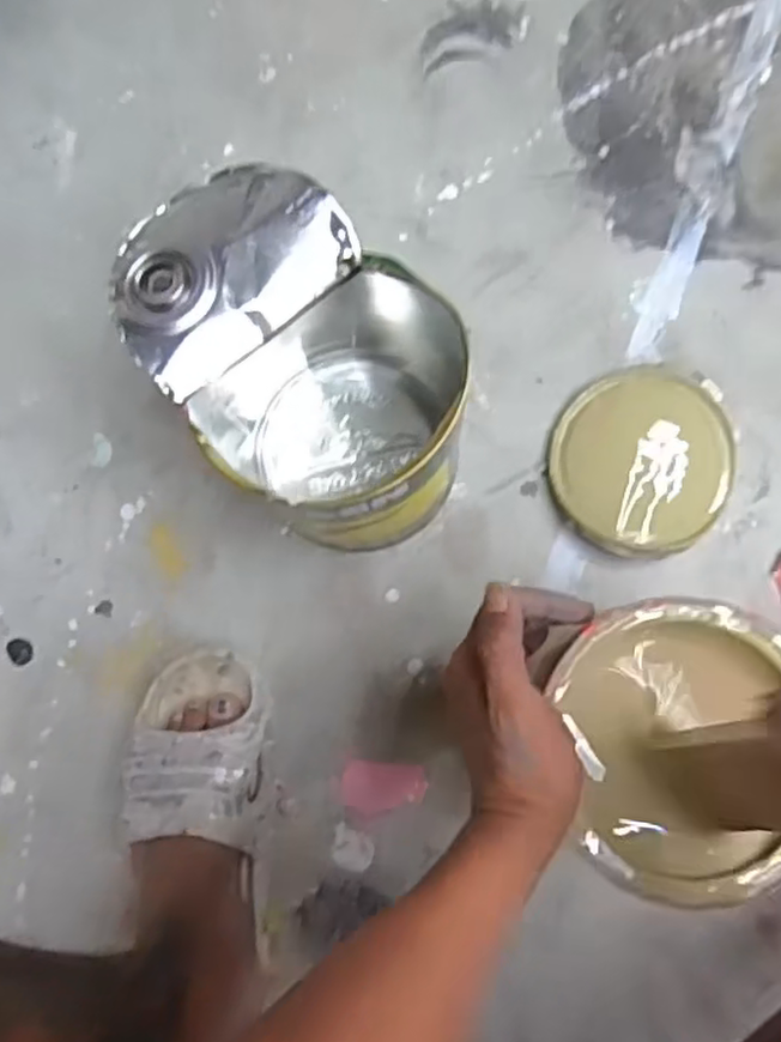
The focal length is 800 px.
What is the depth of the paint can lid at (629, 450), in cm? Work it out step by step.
Edge pixels: (642, 365), (643, 558)
Real span ≈ 15.9 cm
Span in pixels = √((643 - 642)² + (558 - 365)²) = 193 px
Distance from the camera = focal length · real span / span in pixels = 800 · 15.9 / 193 = 65.9 cm
